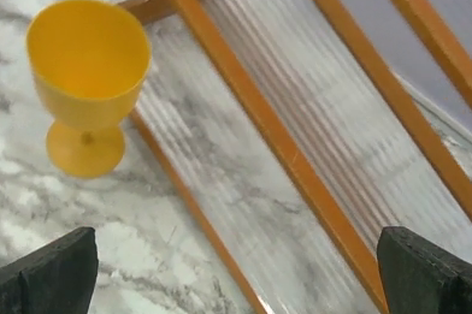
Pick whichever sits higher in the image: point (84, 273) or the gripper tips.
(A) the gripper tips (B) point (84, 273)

(A)

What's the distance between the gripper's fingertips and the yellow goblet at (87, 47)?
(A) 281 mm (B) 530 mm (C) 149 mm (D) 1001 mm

(A)

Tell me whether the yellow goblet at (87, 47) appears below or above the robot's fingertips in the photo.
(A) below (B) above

(B)

